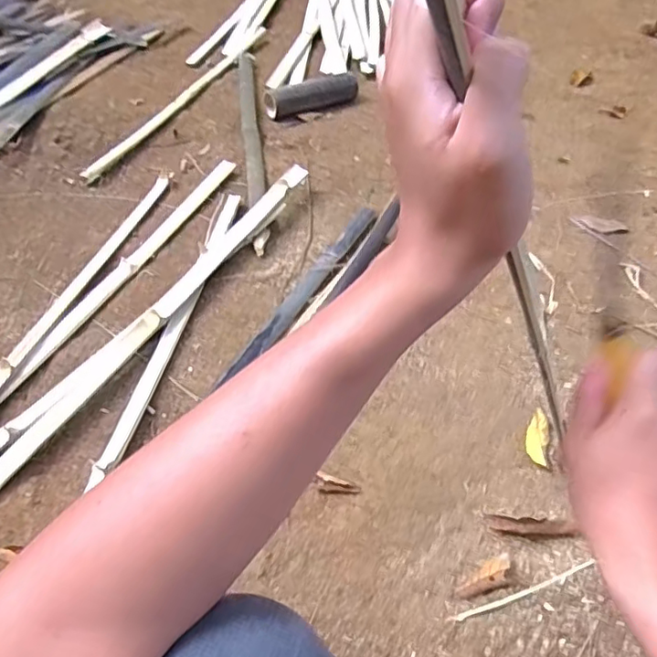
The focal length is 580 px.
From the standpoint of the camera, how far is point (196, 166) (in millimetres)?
1454

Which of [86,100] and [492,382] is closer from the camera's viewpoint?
[492,382]

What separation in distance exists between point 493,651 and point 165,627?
1.910 feet

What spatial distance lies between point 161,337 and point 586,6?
2.300 metres

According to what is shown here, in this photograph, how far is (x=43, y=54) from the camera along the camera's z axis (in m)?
1.694

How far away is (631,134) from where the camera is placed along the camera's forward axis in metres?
1.685

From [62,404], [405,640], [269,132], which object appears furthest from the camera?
[269,132]

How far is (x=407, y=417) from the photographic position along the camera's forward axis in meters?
0.938

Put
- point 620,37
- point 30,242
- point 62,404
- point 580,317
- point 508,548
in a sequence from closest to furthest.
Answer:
point 508,548 → point 62,404 → point 580,317 → point 30,242 → point 620,37

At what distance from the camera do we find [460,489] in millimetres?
848

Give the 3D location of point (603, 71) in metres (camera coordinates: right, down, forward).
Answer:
(0.891, -0.815, 1.940)

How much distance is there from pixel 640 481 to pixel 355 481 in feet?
1.900

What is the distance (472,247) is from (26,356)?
3.155 feet

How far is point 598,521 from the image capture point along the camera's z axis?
1.050ft

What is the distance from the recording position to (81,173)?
139.6cm

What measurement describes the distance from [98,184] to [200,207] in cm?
27.7

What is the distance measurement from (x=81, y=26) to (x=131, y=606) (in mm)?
2028

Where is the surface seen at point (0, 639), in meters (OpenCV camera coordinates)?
(-0.139, 0.133, 0.240)

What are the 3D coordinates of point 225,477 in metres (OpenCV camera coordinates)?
(-0.048, 0.071, 0.269)

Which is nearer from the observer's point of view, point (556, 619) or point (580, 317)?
point (556, 619)

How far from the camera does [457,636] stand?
0.700m

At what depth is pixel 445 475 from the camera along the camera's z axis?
33.95 inches

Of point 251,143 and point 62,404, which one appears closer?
point 62,404
